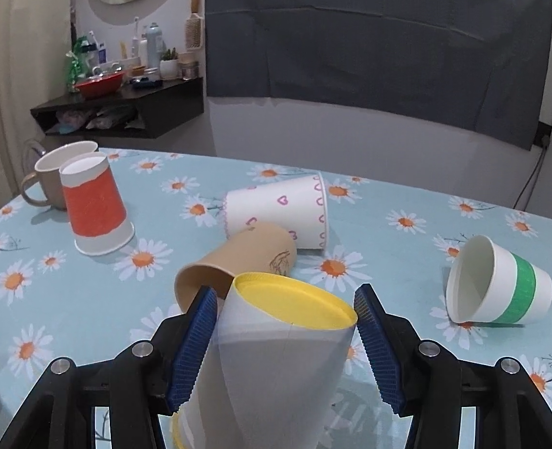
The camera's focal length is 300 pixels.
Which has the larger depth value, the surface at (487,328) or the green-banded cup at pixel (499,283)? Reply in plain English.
I'd go with the surface at (487,328).
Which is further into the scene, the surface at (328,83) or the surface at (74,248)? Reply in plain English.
It's the surface at (328,83).
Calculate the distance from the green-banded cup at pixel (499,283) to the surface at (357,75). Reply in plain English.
Close to 78.9 centimeters.
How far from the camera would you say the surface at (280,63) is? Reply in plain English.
Approximately 83.4 centimeters.
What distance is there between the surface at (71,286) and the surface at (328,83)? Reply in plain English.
Close to 84.9 centimeters.
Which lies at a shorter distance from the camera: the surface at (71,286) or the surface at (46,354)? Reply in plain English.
The surface at (46,354) is the nearer one.
